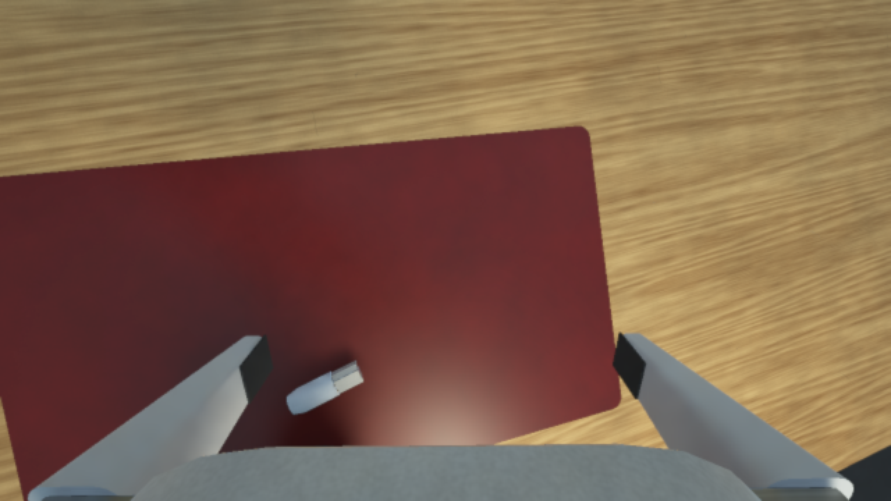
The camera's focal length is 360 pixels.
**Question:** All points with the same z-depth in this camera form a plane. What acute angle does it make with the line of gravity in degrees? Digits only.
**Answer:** 77

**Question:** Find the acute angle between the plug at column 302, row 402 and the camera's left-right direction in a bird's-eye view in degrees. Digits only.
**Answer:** 24

